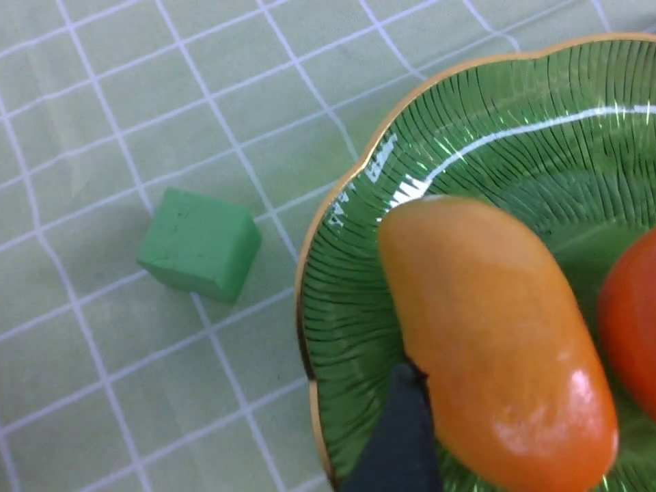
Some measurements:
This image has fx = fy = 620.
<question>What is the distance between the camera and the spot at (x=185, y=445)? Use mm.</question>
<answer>251 mm.</answer>
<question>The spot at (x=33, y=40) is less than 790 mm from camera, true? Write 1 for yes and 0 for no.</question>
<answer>1</answer>
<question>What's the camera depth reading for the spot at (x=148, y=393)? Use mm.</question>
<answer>261 mm.</answer>
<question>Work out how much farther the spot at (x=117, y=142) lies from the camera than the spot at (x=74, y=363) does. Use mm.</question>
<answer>44 mm.</answer>
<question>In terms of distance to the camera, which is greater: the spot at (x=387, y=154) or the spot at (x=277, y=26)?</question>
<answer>The spot at (x=277, y=26).</answer>
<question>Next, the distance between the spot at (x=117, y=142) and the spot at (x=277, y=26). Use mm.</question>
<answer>103 mm.</answer>
